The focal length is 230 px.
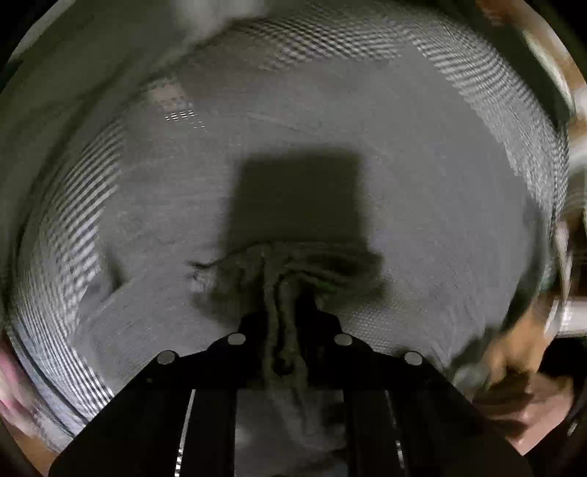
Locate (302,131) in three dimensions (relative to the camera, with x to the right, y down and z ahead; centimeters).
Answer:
(1.1, -10.6, 19.6)

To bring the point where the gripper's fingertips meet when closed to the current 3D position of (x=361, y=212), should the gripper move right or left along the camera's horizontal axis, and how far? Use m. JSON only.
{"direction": "right", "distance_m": 0.062}

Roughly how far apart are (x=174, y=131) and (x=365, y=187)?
20.6cm

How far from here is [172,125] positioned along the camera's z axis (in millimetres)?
200

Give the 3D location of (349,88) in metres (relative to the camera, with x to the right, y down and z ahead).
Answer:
(0.065, -0.173, 0.204)

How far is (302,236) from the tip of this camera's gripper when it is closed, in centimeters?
7.2

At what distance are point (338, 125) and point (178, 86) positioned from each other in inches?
8.17

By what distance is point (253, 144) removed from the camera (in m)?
0.195

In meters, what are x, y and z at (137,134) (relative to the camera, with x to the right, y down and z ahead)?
(-0.183, -0.130, 0.200)

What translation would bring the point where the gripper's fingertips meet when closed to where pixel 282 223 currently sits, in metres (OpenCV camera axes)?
(-0.007, -0.052, 0.059)

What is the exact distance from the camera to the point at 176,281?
0.182 m

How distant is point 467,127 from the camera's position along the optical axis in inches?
7.79

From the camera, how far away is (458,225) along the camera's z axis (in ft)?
0.656

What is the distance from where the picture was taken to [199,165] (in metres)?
0.192

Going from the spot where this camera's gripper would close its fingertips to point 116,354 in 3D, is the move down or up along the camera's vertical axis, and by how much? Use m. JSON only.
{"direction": "down", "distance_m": 0.087}

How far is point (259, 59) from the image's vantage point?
219 millimetres

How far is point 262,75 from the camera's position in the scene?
210 millimetres

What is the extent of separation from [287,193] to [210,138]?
98 mm

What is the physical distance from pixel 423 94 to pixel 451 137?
7.2 cm

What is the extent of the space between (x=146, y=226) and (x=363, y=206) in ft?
0.671

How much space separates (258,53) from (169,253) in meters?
0.275

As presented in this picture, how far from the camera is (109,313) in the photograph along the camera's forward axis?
0.174 meters
